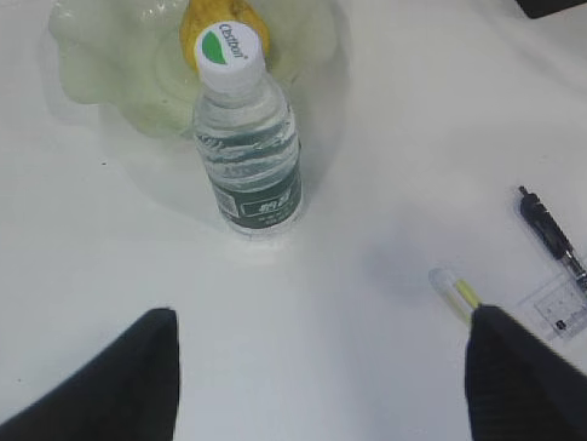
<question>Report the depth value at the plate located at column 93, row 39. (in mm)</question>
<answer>466 millimetres.</answer>
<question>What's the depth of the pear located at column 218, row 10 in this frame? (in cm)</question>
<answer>42.9 centimetres.</answer>
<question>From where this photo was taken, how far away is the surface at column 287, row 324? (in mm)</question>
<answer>399 millimetres.</answer>
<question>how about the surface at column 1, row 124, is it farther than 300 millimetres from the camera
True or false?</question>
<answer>True.</answer>
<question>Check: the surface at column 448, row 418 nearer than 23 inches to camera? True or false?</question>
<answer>True.</answer>
